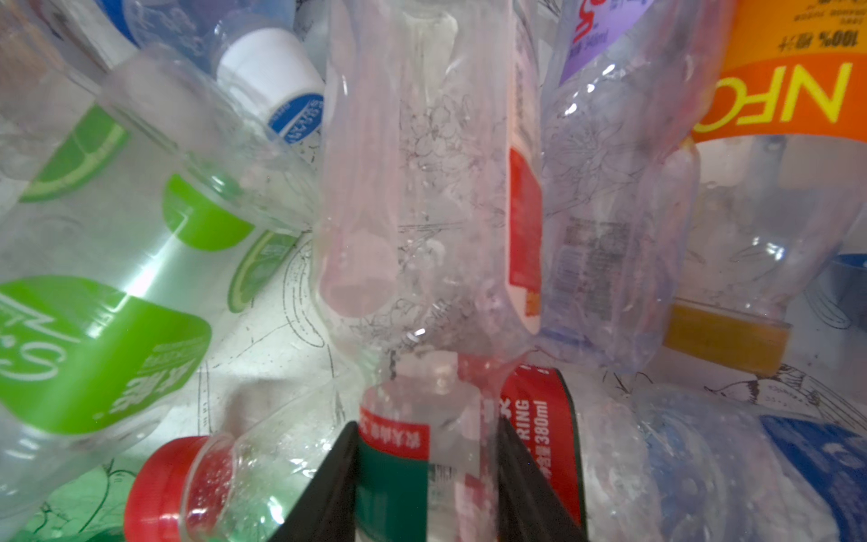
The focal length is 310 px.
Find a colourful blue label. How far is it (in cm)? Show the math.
Pixel: (296, 119)
Edge pixels: (288, 101), (312, 132)
Size in pixels = √((312 - 288)² + (132 - 101)²) = 39 px
Real size ≈ 1.5 cm
Distance = focal length · real size / size in pixels = 310 · 1.5 / 39 = 11.9 cm
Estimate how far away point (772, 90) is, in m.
0.100
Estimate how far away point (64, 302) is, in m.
0.080
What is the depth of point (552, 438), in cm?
10.3
